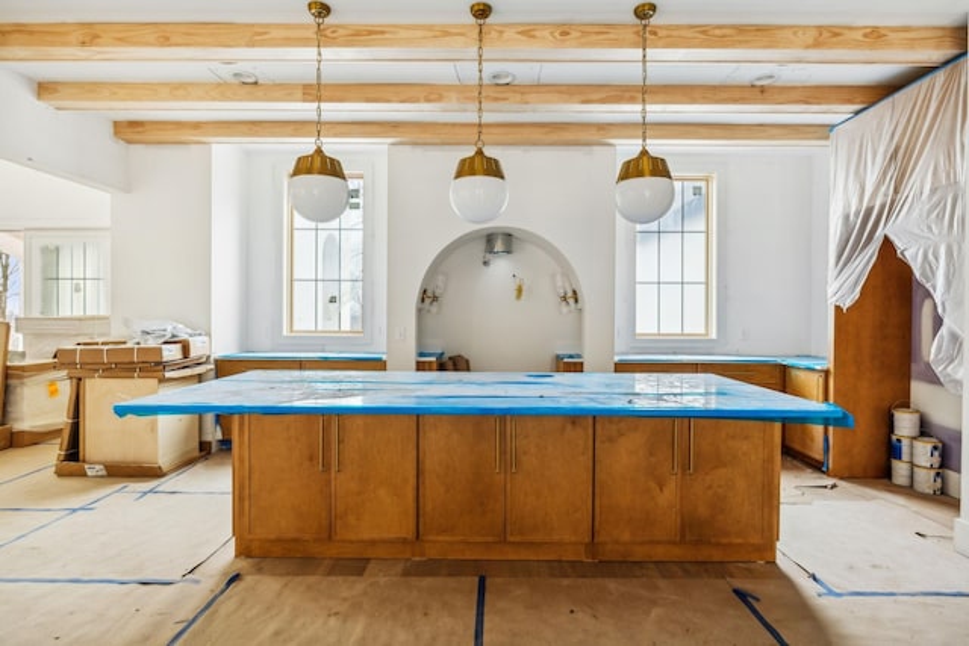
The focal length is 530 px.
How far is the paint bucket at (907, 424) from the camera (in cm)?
429.3
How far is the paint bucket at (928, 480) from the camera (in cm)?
409.4
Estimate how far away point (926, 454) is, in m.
4.11
